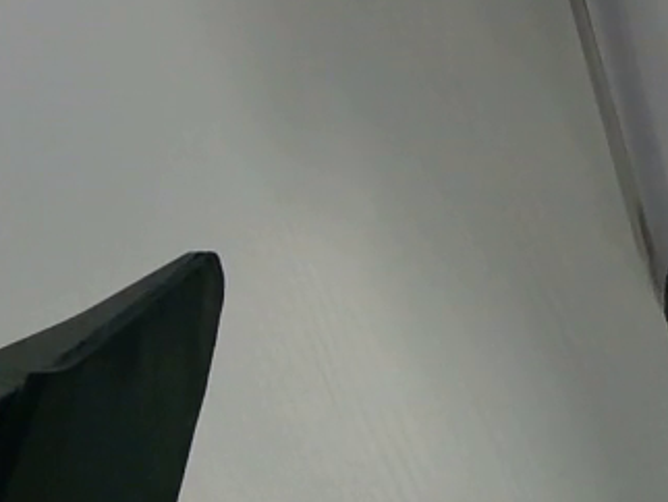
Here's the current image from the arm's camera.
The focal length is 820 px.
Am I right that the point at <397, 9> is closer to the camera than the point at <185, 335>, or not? Nope.
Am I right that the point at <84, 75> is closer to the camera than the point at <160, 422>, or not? Nope.
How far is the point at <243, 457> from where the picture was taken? 308 mm.
